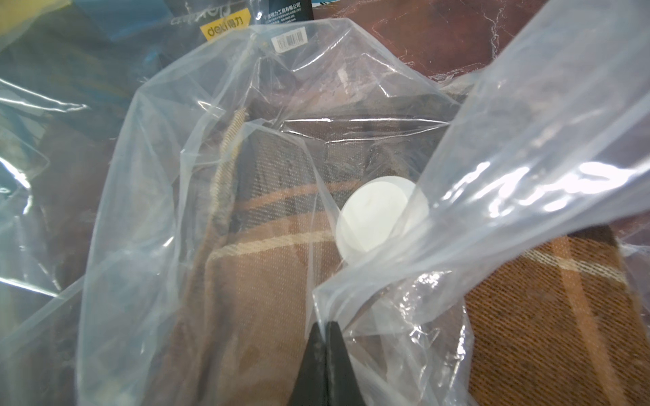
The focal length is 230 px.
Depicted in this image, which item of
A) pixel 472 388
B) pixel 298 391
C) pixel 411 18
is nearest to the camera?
pixel 298 391

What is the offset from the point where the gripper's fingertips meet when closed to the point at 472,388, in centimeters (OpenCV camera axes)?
(8.0, 4.5, 2.8)

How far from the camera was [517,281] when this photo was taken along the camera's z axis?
13.5cm

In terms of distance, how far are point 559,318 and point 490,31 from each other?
1.012 ft

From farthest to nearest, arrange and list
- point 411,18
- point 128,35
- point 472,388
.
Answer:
point 411,18, point 128,35, point 472,388

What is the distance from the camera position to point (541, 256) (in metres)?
0.136

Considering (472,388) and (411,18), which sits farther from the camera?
(411,18)

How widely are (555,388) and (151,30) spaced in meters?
0.380

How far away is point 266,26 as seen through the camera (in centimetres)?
24.7

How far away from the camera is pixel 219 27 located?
236 mm

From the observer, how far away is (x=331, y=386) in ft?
0.210

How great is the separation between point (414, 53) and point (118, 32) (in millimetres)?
314

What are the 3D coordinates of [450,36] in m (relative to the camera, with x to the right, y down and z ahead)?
(0.158, -0.195, 0.285)

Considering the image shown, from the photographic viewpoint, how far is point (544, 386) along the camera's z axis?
4.33 inches

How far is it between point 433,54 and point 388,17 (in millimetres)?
96

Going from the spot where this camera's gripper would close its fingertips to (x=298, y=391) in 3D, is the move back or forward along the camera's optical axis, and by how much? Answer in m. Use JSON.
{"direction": "back", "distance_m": 0.033}

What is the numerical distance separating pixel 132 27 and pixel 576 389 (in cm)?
39.2

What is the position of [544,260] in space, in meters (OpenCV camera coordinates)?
(0.131, 0.033, 0.134)

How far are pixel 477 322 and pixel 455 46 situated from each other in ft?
0.957

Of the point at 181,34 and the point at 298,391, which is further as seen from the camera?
the point at 181,34

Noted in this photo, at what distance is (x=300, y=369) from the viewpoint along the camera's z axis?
70mm

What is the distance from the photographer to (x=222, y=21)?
0.232m

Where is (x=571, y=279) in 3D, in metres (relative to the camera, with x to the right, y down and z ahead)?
(0.139, 0.041, 0.127)

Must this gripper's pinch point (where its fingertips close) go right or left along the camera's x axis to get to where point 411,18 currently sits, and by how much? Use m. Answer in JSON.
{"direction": "right", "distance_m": 0.119}

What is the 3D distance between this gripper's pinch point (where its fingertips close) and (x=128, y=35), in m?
0.295

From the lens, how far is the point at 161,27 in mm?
218
